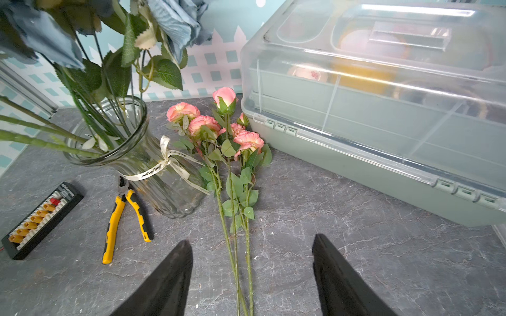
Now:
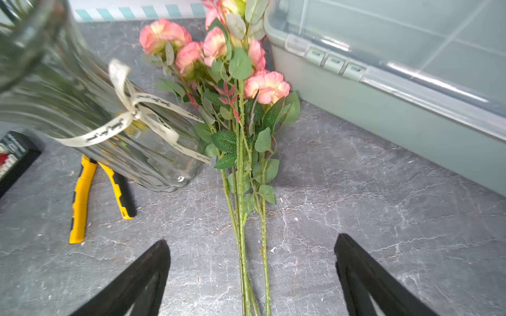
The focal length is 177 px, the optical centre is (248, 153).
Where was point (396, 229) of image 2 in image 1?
[344, 235]
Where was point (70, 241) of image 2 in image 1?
[103, 261]
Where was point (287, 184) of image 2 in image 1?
[265, 208]
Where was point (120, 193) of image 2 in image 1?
[143, 222]
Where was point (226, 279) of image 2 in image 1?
[220, 283]
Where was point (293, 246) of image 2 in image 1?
[270, 254]
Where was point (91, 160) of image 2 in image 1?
[122, 199]
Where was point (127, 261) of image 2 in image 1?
[145, 275]
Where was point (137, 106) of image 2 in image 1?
[169, 157]
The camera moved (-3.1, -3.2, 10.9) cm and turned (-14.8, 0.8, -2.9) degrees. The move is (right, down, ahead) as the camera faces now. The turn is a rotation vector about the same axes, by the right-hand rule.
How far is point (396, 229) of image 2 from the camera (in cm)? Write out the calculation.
In image 1: (344, 235)
Lens distortion: small
Without the rotation = (344, 235) rotated by (14.8, -0.8, 2.9) degrees = (330, 188)
Disparity in x = 330 − 396 = -66 px
Pixels from centre = 330 − 248 = 82 px
Depth = (focal length × move right − pixels from centre × move ahead) ÷ disparity = (177 × (-3.1) − 82 × 10.9) ÷ (-66) = (-548.7 − 893.8) ÷ (-66) = -1442.5 ÷ (-66) = 21.9 cm
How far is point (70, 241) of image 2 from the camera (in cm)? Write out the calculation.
In image 1: (103, 261)
Lens distortion: small, but non-square pixels can throw off triangulation
Estimated depth ≈ 24.6 cm
